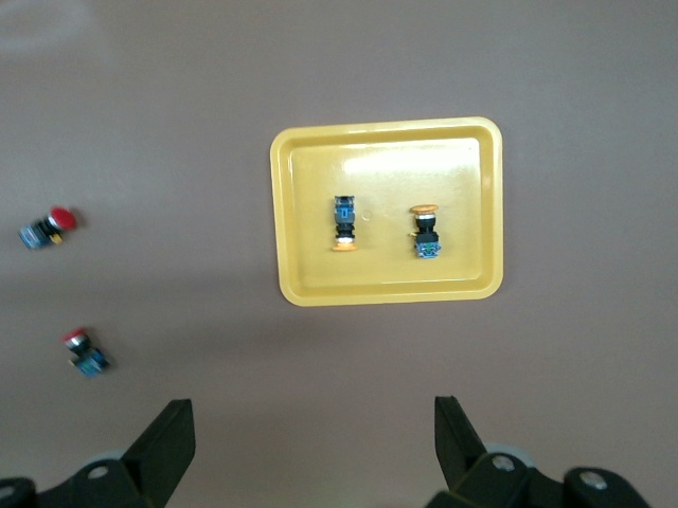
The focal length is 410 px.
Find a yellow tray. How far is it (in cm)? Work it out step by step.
Pixel: (396, 166)
Endpoints: (274, 217), (501, 207)
Span in the image = sqrt((501 - 274)^2 + (217 - 207)^2) = 227 px
True span: about 33.1 cm
Distance from the camera = focal length * true span / span in the image = 410 * 33.1 / 227 = 59.8 cm
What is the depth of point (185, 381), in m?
0.684
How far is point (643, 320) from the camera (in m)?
0.619
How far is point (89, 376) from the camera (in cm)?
69.5
